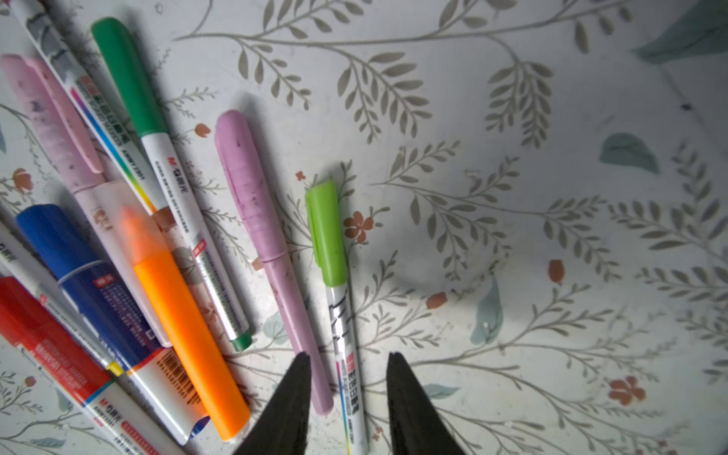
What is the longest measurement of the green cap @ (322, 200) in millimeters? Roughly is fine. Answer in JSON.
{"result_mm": 41}
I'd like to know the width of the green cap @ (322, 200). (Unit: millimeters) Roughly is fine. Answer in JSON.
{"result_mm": 13}
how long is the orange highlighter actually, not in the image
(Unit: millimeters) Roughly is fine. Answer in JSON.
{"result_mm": 129}
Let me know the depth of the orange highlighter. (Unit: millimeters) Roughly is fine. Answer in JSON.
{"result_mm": 117}
